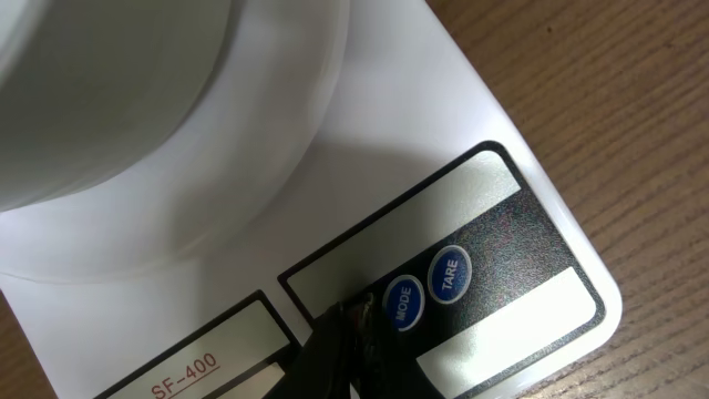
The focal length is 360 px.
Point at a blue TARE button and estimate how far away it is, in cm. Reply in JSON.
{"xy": [449, 270], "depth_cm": 9.3}
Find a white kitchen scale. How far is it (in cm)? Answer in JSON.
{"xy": [419, 197], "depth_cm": 9.2}
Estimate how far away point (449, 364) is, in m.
0.096
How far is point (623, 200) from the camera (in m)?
0.104
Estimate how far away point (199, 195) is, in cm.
8.7
